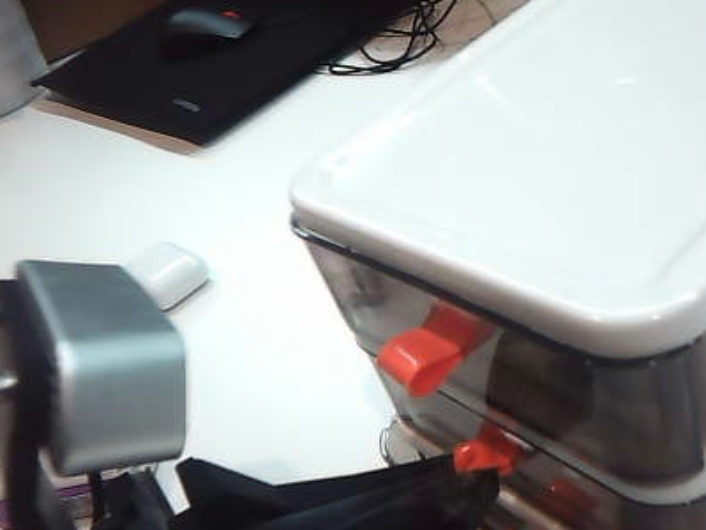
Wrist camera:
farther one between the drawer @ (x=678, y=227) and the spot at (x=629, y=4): the spot at (x=629, y=4)
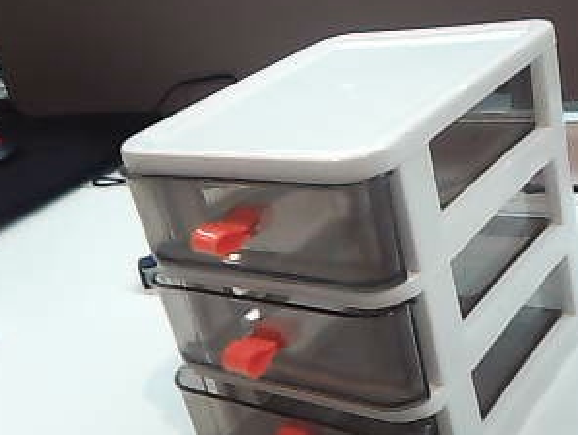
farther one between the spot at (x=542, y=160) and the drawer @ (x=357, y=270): the spot at (x=542, y=160)
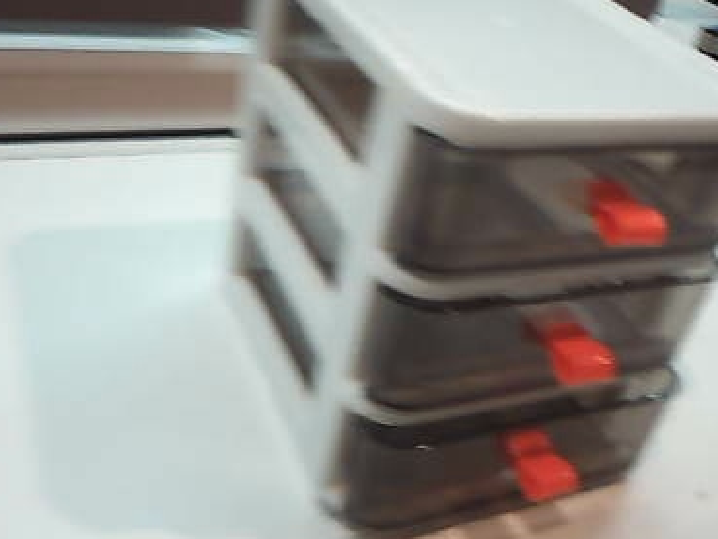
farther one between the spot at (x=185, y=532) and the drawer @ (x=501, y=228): the spot at (x=185, y=532)
